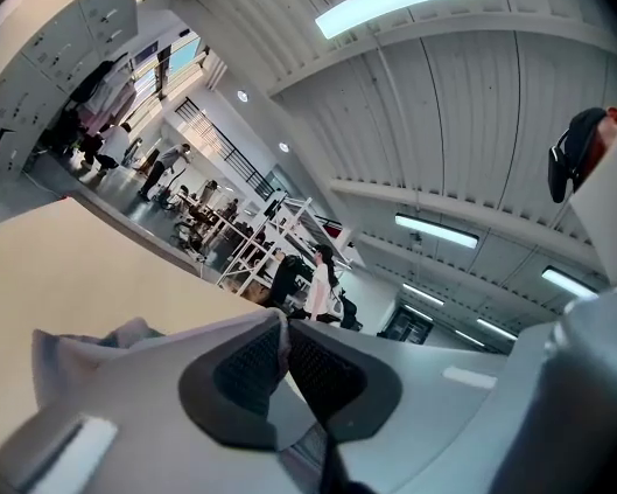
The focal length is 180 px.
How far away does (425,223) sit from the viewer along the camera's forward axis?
222.3cm

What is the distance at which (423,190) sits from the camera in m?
2.225

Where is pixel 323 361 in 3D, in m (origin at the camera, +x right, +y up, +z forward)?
(0.008, -0.053, 0.076)

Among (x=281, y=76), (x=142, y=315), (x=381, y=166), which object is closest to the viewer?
(x=142, y=315)

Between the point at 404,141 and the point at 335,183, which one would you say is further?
the point at 335,183

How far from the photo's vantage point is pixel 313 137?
2.592 meters

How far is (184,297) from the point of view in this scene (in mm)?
441

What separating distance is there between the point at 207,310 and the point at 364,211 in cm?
362.4

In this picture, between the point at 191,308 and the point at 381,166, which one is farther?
the point at 381,166

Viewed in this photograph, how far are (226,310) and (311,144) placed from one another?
9.422 feet

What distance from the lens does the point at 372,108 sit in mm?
1604

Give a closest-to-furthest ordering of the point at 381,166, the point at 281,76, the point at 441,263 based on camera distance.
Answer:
the point at 281,76 < the point at 381,166 < the point at 441,263

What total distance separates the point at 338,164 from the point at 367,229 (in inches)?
77.20

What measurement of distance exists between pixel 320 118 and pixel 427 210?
2072 mm

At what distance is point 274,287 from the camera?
1.892 metres

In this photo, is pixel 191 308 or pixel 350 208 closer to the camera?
pixel 191 308

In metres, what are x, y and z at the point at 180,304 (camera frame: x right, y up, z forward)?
(-0.343, -0.164, 0.395)

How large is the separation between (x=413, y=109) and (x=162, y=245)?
3283 mm

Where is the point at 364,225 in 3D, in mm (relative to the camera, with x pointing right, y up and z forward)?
(1358, 496, 4218)

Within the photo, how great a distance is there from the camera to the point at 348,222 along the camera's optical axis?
413.2 cm

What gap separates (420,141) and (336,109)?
107.9 centimetres

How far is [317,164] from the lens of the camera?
293.3 cm

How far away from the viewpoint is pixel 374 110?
1.613 m
